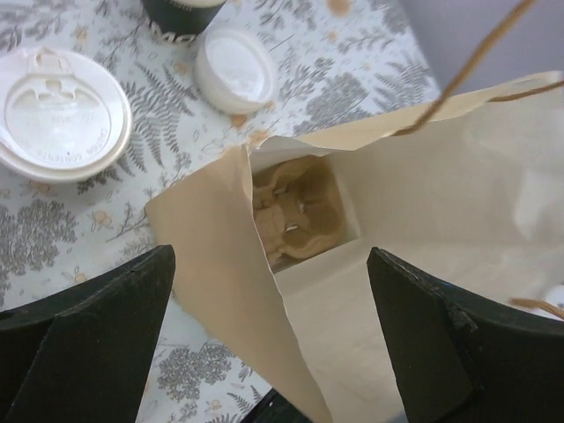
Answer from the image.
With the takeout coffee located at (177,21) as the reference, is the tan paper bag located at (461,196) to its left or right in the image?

right

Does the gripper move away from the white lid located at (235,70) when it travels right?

yes

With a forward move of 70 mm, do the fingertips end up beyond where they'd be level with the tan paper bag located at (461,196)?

no

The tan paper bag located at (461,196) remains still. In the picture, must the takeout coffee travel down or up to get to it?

down

